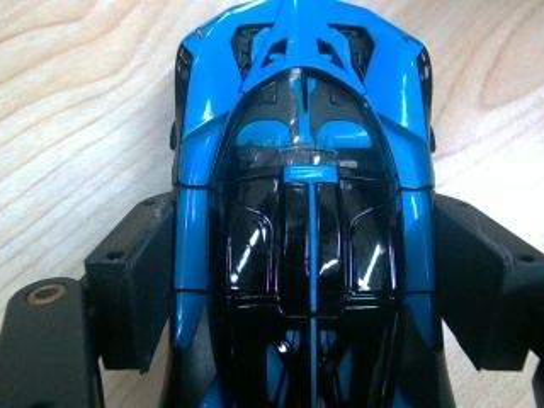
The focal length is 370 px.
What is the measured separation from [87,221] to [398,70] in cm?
10.1

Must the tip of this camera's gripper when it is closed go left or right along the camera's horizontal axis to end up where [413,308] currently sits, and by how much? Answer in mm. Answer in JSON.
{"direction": "right", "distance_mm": 23}

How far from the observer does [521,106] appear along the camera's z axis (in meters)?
0.128

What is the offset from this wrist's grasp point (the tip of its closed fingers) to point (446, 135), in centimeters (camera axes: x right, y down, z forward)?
(5.1, -3.1, 1.2)

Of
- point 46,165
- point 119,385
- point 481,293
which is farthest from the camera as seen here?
point 46,165

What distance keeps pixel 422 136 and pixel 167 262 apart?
0.206 ft

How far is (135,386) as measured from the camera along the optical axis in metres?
0.096

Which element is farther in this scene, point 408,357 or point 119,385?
point 119,385

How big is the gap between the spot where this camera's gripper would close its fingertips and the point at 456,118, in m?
0.068

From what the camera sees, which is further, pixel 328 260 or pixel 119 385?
pixel 119 385

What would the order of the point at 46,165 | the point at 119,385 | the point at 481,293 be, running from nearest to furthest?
the point at 481,293 → the point at 119,385 → the point at 46,165

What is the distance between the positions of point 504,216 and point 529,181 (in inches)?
0.61

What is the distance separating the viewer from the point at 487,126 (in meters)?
0.126

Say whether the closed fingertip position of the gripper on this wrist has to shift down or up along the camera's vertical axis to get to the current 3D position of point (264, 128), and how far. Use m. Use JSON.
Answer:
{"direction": "up", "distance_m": 0.024}

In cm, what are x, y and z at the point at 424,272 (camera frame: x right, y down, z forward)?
(3.3, 1.5, 8.1)

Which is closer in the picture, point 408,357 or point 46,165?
point 408,357

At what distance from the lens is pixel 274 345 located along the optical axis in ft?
0.243

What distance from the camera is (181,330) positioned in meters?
0.077

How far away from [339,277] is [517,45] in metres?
0.117

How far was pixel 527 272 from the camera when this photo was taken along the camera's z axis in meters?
0.065

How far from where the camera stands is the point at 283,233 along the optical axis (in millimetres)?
74

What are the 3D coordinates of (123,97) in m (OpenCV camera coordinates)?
(-0.051, -0.036, 0.125)

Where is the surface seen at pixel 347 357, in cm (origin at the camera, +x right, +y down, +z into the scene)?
(1.5, 3.1, 7.4)

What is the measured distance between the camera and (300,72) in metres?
0.083

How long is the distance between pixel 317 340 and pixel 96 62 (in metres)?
0.117

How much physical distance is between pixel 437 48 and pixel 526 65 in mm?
31

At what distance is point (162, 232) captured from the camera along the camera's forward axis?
7.8cm
